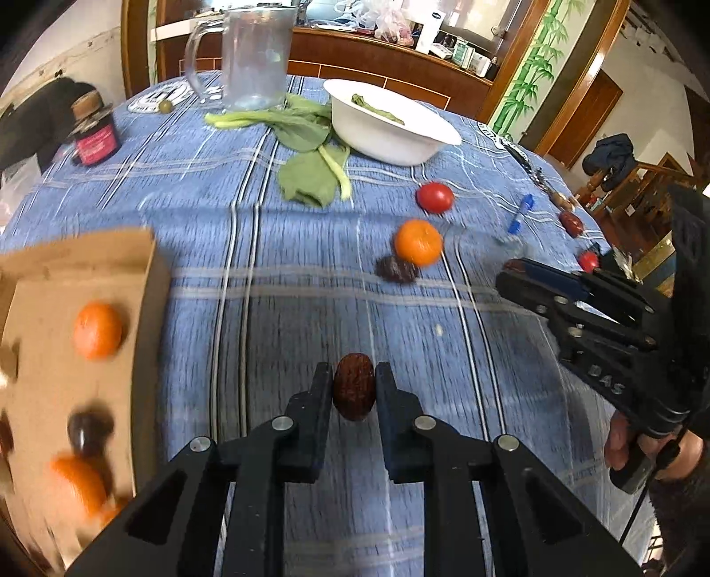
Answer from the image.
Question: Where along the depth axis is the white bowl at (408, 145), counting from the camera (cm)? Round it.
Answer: About 22 centimeters.

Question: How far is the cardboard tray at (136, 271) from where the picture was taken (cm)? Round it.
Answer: About 13 centimeters.

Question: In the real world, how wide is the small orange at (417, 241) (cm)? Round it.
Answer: About 3 centimeters.

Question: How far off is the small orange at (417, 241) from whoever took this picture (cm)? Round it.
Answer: About 18 centimeters.

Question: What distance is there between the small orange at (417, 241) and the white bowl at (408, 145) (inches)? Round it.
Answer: About 4 inches.

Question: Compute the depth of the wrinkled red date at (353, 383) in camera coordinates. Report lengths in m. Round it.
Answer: About 0.11 meters.

